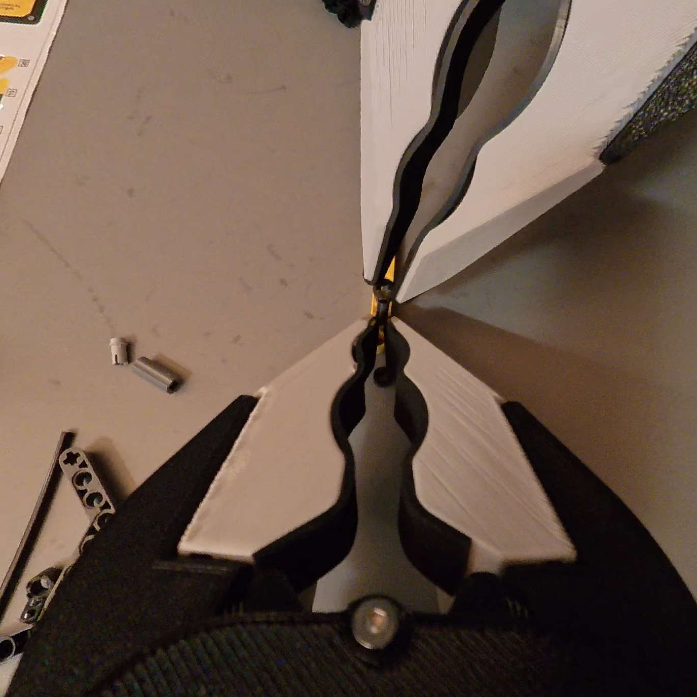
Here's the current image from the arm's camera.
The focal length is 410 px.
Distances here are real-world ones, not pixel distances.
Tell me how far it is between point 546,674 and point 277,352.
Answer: The distance is about 133 mm.
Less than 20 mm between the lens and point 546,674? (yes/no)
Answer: no
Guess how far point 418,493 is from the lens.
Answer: 72 mm from the camera.
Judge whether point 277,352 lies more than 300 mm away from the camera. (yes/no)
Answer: no
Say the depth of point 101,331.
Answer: Somewhere near 168 mm.
